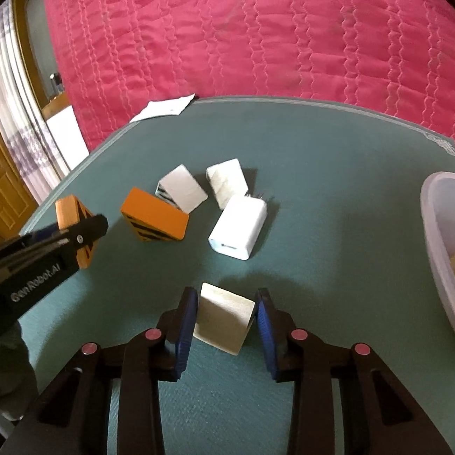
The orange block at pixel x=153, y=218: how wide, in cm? ~3.9 cm
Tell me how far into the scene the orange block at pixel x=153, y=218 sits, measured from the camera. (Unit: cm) ~16.8 cm
